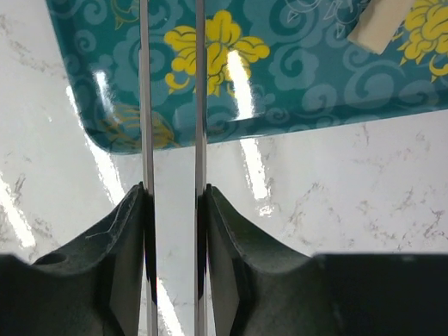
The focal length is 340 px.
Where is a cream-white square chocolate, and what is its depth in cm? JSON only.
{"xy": [383, 15], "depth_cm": 17.3}
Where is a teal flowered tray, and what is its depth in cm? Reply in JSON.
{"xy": [285, 86], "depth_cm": 20.8}
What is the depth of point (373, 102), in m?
0.21
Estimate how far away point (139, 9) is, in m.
0.19
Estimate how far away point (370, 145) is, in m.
0.22
